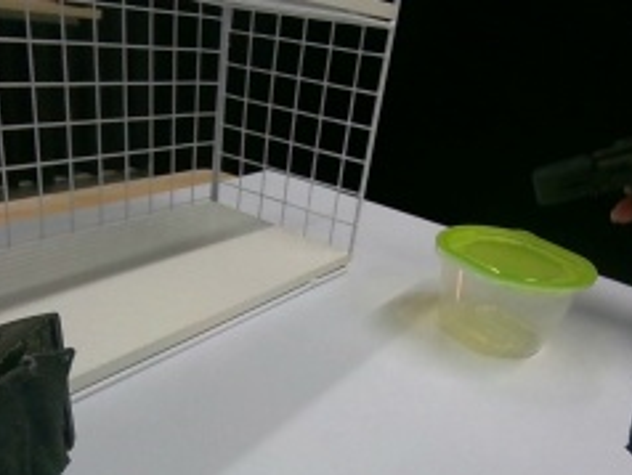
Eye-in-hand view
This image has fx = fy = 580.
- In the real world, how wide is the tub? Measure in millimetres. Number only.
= 84
